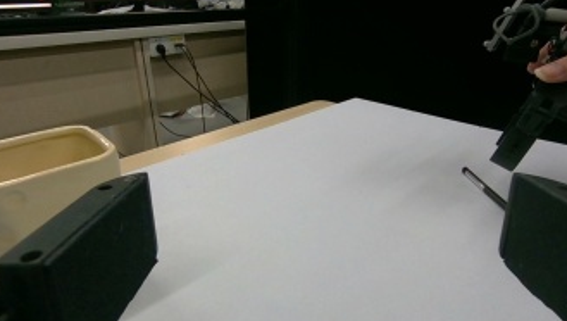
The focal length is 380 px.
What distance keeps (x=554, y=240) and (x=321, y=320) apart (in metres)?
0.199

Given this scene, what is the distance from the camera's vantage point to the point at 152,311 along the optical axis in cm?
26.1

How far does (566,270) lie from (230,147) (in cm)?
48.4

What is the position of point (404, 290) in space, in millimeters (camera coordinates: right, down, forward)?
(90, 97, 275)

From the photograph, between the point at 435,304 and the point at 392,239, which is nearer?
the point at 435,304

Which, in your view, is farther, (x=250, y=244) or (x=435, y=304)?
(x=250, y=244)

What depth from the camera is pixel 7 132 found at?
1355mm

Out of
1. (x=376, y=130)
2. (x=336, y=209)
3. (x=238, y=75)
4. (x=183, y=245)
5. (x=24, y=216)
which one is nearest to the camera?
(x=24, y=216)

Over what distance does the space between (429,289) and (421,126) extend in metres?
0.391

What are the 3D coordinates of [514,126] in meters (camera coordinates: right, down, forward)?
(0.209, -0.030, 0.329)

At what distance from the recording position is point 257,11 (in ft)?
4.542

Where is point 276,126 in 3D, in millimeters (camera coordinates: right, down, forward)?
(-11, -56, 620)

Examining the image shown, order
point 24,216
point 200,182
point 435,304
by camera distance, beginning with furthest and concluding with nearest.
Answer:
1. point 200,182
2. point 435,304
3. point 24,216

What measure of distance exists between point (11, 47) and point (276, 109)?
0.950 m

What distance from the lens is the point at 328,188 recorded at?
423 mm

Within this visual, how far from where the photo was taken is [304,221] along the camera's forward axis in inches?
14.27

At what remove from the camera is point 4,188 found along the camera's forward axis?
0.691 ft

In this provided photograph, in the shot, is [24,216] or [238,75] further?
[238,75]

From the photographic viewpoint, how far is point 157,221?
0.365 metres

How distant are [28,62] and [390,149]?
1.348m

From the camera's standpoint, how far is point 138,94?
1.620m

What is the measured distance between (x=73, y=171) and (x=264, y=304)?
0.499 ft

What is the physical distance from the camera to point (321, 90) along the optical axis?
1544 millimetres
